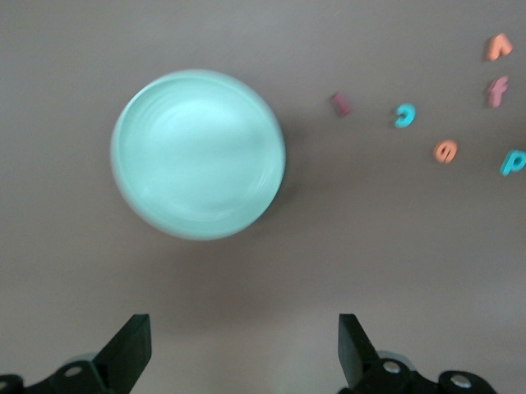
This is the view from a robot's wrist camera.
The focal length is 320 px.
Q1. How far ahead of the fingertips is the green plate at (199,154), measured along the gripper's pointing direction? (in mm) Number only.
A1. 231

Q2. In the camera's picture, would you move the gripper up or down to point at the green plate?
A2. up

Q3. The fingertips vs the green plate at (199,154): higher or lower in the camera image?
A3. lower

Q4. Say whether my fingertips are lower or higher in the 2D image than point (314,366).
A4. higher

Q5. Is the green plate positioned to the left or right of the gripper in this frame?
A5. left

